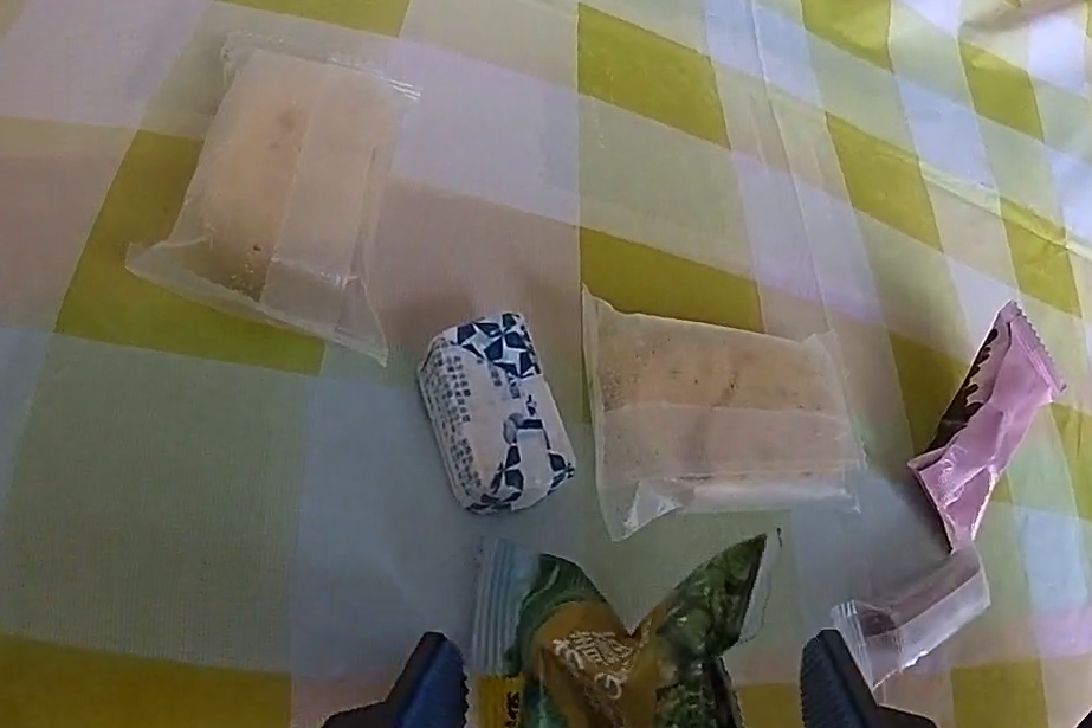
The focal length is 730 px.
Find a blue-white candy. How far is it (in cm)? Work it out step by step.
Pixel: (497, 416)
Opposite edges: (459, 325), (526, 508)
Span in pixels = √((526 − 459)² + (508 − 325)²) = 195 px
Real span ≈ 3.7 cm
Depth = focal length × real span / span in pixels = 730 × 3.7 / 195 = 13.9 cm
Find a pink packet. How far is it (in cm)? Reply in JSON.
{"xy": [987, 425], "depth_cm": 20.2}
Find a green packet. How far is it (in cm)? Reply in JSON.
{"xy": [632, 675], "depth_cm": 10.5}
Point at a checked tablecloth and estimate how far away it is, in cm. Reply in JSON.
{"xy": [39, 509], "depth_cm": 9.5}
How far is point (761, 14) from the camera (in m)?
0.27
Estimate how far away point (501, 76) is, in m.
0.19
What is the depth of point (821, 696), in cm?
10.4
